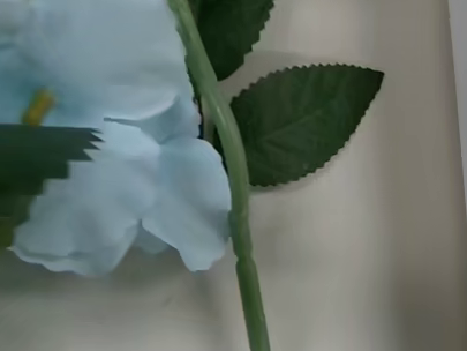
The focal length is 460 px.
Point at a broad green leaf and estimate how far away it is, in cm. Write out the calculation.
Location: (285, 126)
Edges: (301, 68), (325, 163)
Apparent size = √((325 − 301)² + (163 − 68)²) = 98 px
Actual size ≈ 2.9 cm
Depth = focal length × actual size / apparent size = 460 × 2.9 / 98 = 13.6 cm
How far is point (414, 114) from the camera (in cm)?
14.5
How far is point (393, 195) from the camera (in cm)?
14.5
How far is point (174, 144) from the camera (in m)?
0.106
